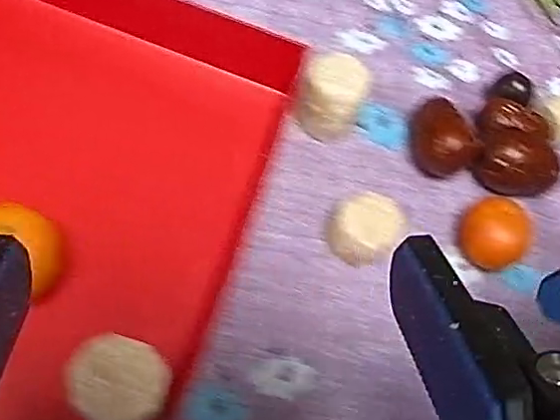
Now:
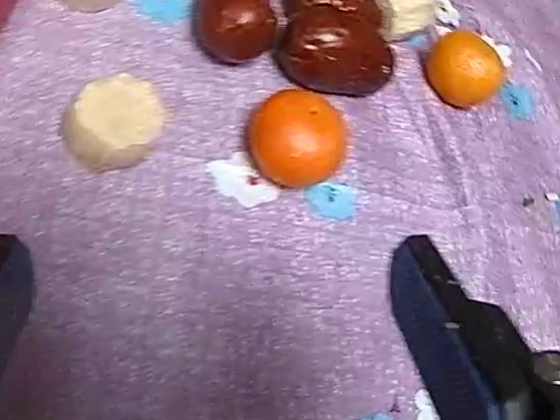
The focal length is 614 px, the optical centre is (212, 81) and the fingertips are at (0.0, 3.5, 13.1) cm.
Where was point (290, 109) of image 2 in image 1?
[489, 212]
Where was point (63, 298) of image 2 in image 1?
[337, 358]
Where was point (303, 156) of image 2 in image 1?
[500, 246]
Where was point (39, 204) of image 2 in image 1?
[312, 290]
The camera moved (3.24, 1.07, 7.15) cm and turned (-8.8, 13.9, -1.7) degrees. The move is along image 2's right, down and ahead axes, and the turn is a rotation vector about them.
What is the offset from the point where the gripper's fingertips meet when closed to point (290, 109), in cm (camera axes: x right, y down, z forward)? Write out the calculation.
Match in image 1: (489, 212)
Lens distortion: too large to triangulate
Depth by eye ~ 20.2 cm
Right of the camera = (x - centre x) * depth / focal length = (290 - 212) * 20.2 / 614 = 2.6 cm
Down from the camera = (y - centre y) * depth / focal length = (109 - 81) * 20.2 / 614 = 0.9 cm
Offset = (right, down, depth) - fingertips = (2.6, 0.9, 20.2) - (0.0, 3.5, 13.1) = (2.6, -2.6, 7.1) cm
If I closed now, would that point be between the fingertips? no
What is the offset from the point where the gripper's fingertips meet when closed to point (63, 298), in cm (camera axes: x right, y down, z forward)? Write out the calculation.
Match in image 1: (337, 358)
Lens distortion: too large to triangulate
Depth by eye ~ 16.3 cm
Right of the camera ~ -4.2 cm
Down from the camera ~ 6.2 cm
Offset = (right, down, depth) - fingertips = (-4.2, 6.2, 16.3) - (0.0, 3.5, 13.1) = (-4.2, 2.7, 3.2) cm
If I closed now, would that point be between the fingertips? no
